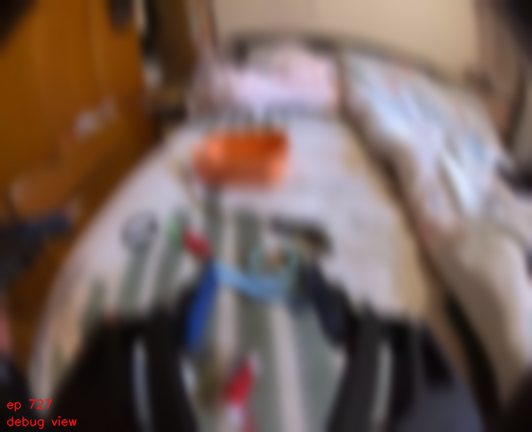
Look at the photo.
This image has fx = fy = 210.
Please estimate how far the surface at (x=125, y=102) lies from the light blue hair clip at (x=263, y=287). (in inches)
roughly 59.5 in

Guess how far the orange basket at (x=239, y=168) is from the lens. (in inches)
Approximately 14.4 in.

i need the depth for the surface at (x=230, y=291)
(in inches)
9.7 in, roughly.

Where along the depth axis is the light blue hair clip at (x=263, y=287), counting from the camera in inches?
4.2 in.

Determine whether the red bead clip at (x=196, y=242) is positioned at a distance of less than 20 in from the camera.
Yep.

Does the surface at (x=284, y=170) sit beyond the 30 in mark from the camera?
Nope.

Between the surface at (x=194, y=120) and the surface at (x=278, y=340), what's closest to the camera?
Pretty sure it's the surface at (x=278, y=340).

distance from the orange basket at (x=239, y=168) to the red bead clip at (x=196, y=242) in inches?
Estimated: 6.0 in.

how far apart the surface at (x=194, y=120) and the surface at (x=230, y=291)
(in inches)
They're about 31.8 in apart.

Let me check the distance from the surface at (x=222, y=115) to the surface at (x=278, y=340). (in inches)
33.2 in or so.

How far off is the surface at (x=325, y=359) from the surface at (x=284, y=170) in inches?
About 12.9 in apart.

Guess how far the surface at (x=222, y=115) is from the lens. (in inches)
Roughly 31.4 in.

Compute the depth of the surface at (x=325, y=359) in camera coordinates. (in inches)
Estimated at 6.5 in.

